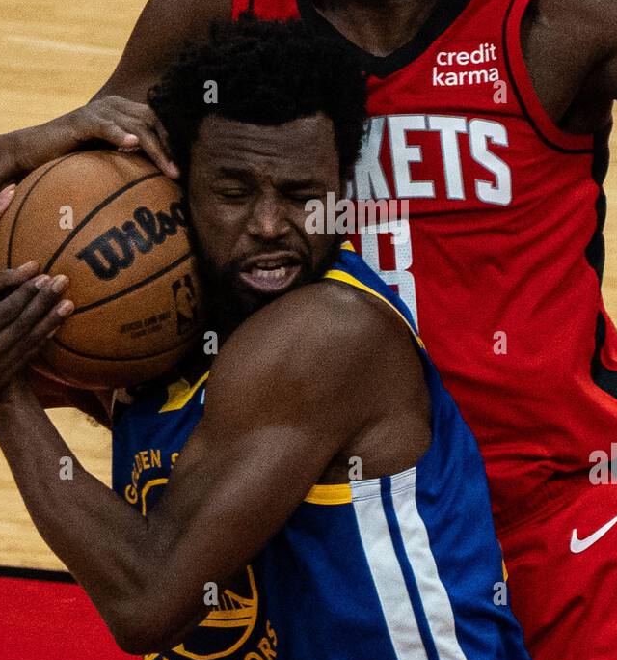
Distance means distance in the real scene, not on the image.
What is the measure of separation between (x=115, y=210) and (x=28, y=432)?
33 cm

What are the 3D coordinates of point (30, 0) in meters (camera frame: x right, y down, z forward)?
(-0.91, -1.08, 14.76)

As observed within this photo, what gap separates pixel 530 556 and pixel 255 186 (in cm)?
124

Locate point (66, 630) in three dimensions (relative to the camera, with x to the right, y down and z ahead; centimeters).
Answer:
(-49, 61, 911)

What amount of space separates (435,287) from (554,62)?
14.4 inches

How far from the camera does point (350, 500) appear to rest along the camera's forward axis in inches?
206

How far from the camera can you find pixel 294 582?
531 cm

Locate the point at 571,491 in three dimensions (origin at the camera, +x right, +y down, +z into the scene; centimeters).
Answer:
(38, 23, 653)

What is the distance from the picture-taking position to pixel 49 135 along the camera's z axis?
5.85m

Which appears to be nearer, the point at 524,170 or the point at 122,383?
the point at 122,383

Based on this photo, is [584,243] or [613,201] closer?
[584,243]

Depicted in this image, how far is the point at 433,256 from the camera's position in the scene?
6466mm

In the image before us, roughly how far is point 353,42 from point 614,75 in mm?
380

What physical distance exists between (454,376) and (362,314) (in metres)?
1.20

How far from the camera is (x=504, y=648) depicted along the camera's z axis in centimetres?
561

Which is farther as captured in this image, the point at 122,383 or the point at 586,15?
the point at 586,15

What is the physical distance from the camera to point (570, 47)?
6.48 m

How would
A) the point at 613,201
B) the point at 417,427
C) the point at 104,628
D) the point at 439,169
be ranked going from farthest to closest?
1. the point at 613,201
2. the point at 104,628
3. the point at 439,169
4. the point at 417,427

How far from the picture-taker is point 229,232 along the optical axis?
5363mm

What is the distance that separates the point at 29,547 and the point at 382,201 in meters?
3.42

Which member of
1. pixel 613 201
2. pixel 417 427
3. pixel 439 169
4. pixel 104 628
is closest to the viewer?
pixel 417 427

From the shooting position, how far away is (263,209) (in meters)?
5.31

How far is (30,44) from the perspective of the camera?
14.2 meters
